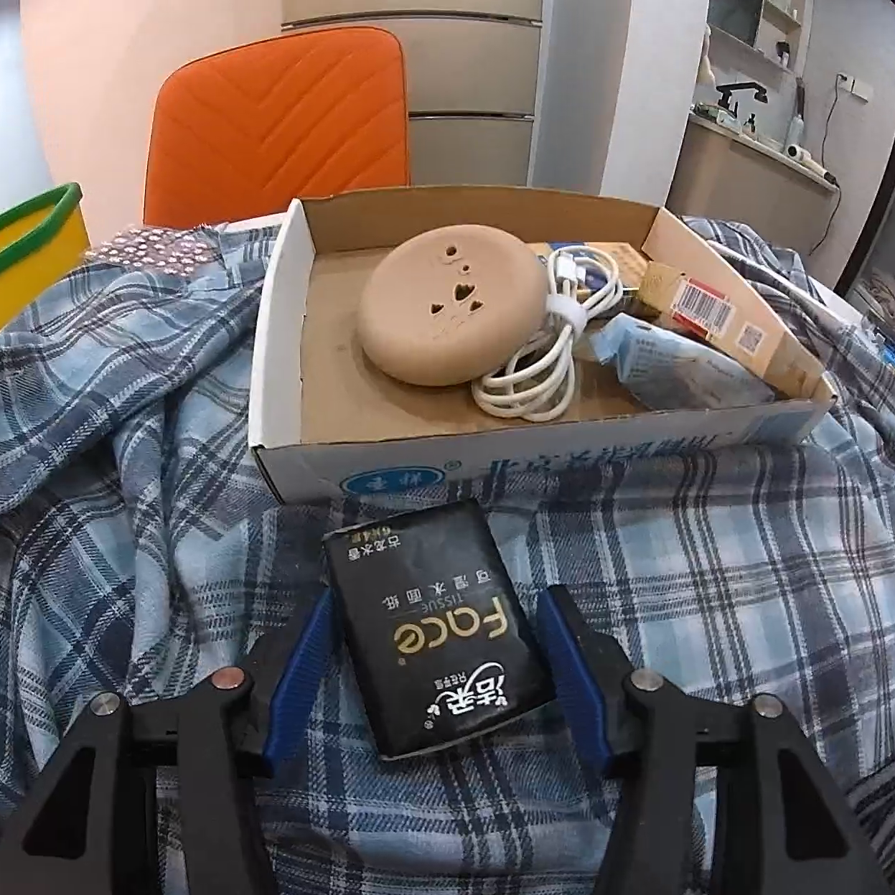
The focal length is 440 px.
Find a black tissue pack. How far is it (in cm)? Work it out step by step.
Position in the image: (443, 649)
Edges: (350, 651), (518, 602)
Apparent span = √((518 - 350)² + (651 - 602)²) = 175 px
Actual span ≈ 4.5 cm
Depth = focal length · actual span / apparent span = 440 · 4.5 / 175 = 11.3 cm
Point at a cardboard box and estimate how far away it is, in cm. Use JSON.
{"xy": [335, 425], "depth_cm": 16.6}
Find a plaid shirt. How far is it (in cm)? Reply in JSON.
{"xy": [72, 526], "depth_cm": 11.9}
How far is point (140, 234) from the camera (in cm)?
23.1
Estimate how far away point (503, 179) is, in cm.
84.2
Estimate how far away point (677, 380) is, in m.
0.16
